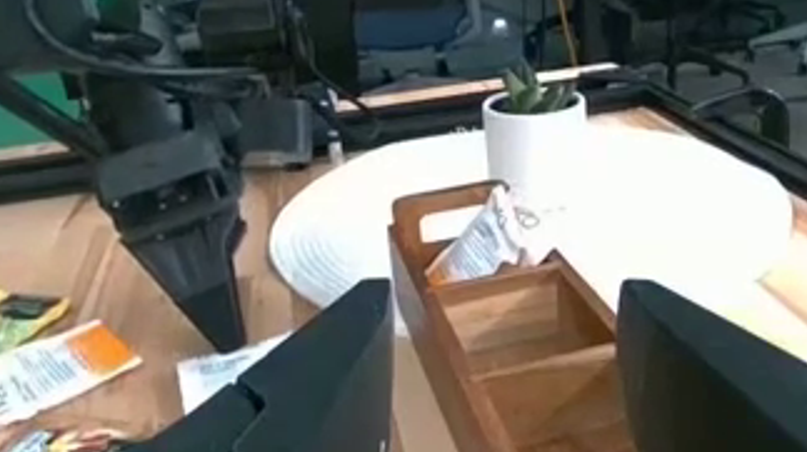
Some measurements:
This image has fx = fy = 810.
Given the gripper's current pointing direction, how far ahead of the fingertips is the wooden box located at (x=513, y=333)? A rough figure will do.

approximately 10 in

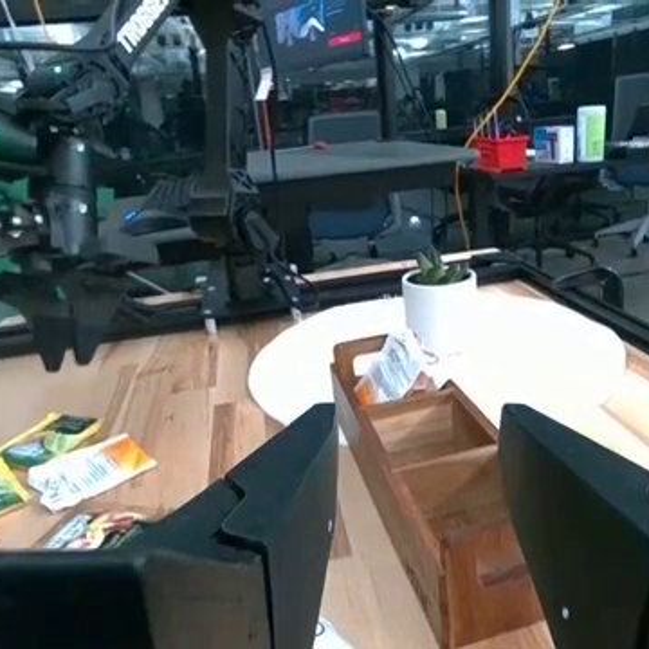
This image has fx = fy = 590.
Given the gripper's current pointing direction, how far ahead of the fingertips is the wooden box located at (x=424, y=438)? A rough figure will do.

approximately 10 in

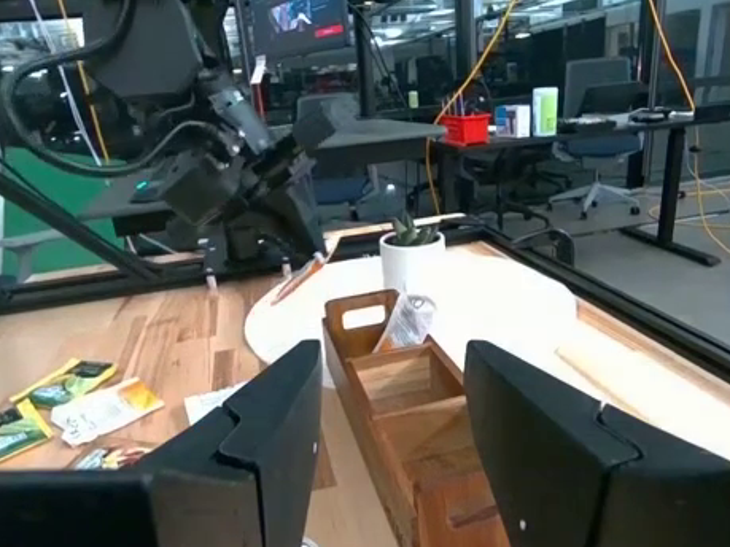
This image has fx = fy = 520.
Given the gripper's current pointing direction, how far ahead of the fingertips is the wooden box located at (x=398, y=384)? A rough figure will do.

approximately 10 in

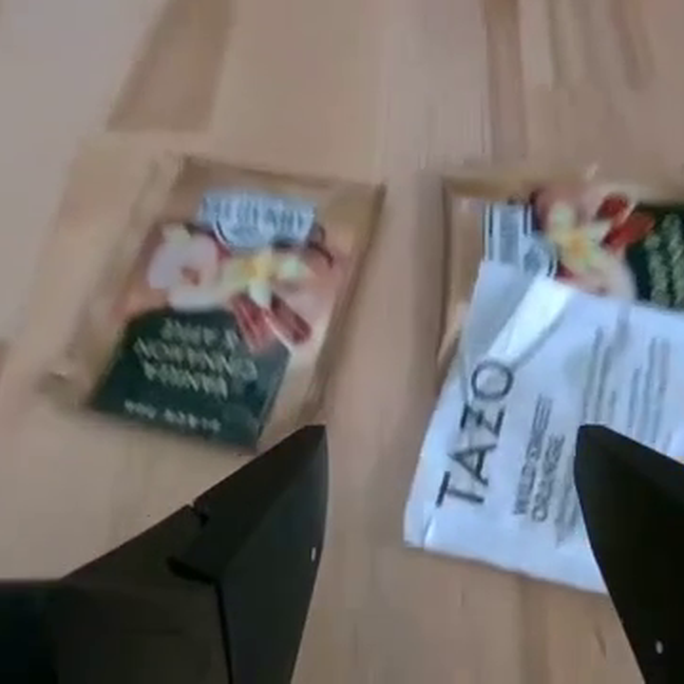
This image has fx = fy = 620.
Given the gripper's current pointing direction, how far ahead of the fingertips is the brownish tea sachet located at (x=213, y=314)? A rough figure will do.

approximately 2 in

